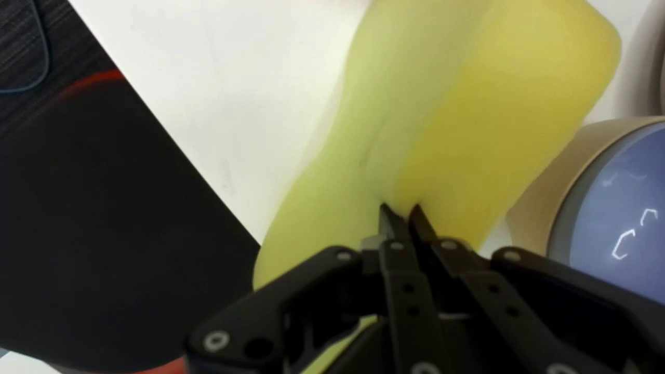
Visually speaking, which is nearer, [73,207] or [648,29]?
[648,29]

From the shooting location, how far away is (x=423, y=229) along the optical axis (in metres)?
0.142

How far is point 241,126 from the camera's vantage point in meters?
0.244

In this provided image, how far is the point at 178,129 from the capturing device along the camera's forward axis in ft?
0.774

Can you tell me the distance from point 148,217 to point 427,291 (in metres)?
0.530

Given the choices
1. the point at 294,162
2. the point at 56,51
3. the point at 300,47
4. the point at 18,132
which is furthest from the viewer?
the point at 56,51

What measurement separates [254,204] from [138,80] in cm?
10.4

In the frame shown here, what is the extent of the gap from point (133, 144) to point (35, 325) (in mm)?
306

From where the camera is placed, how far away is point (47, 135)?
477 millimetres

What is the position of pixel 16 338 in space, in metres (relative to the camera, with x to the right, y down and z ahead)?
(-0.453, 0.216, 0.544)

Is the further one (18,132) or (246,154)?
(18,132)

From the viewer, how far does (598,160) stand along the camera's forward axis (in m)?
0.238

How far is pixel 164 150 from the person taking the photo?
51.2cm

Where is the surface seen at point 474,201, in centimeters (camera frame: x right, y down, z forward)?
(5.9, 0.6, 15.9)

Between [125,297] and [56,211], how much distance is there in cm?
15.9

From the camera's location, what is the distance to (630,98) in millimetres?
309

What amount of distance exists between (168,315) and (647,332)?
634 mm

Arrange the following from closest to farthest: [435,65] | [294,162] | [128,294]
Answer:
1. [435,65]
2. [294,162]
3. [128,294]

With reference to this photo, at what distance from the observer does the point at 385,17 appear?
212 millimetres

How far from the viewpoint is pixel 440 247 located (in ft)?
0.416

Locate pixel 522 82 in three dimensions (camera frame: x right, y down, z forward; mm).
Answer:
(71, -40, 144)

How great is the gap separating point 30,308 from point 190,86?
512mm

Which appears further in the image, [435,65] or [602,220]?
[602,220]
